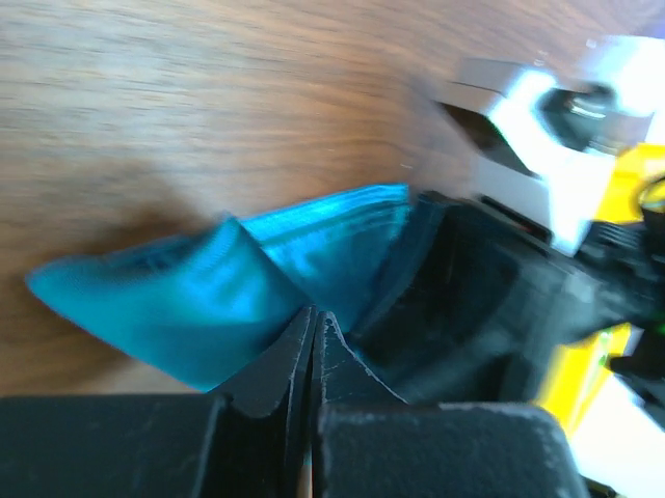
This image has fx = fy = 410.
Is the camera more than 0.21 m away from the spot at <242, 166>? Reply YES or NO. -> NO.
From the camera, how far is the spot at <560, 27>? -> It's roughly 28.0 cm from the lens.
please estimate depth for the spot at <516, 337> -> It's 15.1 cm away.
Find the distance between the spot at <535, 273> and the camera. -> 14.1 cm, roughly.
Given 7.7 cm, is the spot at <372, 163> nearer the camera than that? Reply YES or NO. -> NO.
